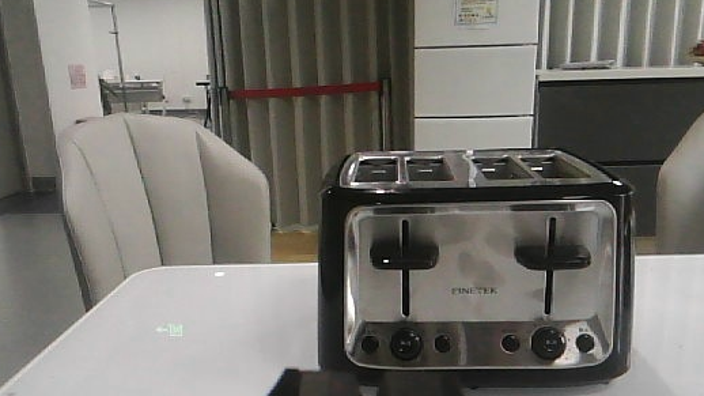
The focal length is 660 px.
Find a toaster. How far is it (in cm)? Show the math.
Location: (480, 264)
Edges: (320, 267), (632, 267)
Apparent span = 632 − 320 = 312 px
Physical span ≈ 25.0 cm
Depth = focal length × physical span ÷ apparent span = 660 × 25.0 ÷ 312 = 52.9 cm
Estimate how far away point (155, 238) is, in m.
1.653
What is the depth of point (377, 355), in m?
0.551
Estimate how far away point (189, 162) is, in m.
1.640
